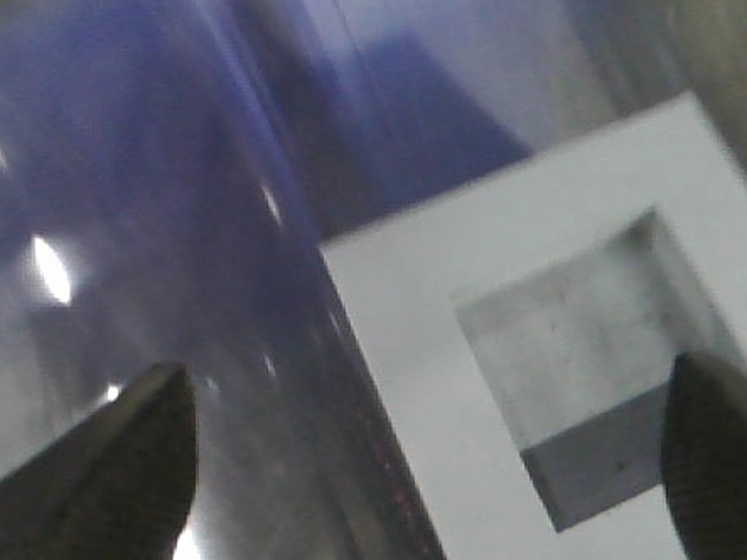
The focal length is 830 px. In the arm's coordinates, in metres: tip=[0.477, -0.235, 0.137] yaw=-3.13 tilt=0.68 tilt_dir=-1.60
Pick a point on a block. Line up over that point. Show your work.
Block: at (417, 344)
Where the gripper would land: (423, 432)
Offset right in the picture ≈ -0.001 m
Offset up in the picture ≈ 0.017 m
Picture right, in the arm's axes = (cos(yaw), sin(yaw)) = (cos(-3.13), sin(-3.13)) = (-1.000, -0.012)
Picture up, in the arm's axes = (-sin(yaw), cos(yaw)) = (0.012, -1.000)
Move = offset right · picture right + offset up · picture up = -0.001 · (-1.000, -0.012) + 0.017 · (0.012, -1.000) = (0.001, -0.017) m
Target = tip + move = (0.477, -0.235) + (0.001, -0.017) = (0.478, -0.252) m
Distance to move = √(0.001² + (-0.017)²) = 0.017 m
Lined up to begin with (within 0.02 m)? 0.017 < 0.02, so yes
